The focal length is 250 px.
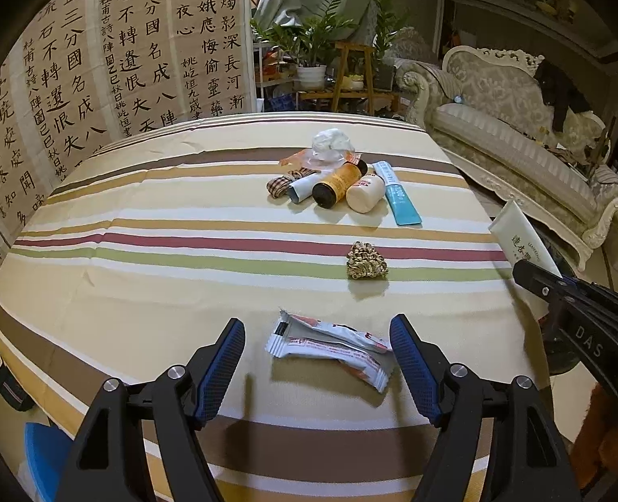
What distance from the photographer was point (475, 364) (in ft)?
0.37

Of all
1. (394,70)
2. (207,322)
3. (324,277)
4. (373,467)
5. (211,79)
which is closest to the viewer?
(373,467)

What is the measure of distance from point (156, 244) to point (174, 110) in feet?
2.85

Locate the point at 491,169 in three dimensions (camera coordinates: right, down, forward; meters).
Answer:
(1.112, -0.513, 1.154)

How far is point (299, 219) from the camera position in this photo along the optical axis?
20.0cm

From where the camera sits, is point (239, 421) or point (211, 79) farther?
point (211, 79)

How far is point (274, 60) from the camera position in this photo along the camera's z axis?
120.3 cm

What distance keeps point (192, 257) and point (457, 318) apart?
19.2 centimetres

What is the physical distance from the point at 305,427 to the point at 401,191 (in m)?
0.20

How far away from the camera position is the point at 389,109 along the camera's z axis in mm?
2345

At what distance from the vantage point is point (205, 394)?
0.07m

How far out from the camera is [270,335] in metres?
0.13

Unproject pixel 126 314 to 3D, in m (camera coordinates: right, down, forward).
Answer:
(-0.131, 0.044, 0.138)

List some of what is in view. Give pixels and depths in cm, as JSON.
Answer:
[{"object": "crumpled tissue", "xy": [332, 143], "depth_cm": 24.0}, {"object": "blue tube", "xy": [400, 193], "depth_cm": 21.1}, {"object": "striped tablecloth", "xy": [151, 294], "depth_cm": 15.0}, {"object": "gold scrunchie", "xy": [365, 260], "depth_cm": 15.6}]

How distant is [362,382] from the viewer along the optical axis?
11.4 centimetres

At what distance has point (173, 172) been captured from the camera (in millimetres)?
265

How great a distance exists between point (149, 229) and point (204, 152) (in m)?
0.15

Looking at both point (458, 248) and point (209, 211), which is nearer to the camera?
point (458, 248)
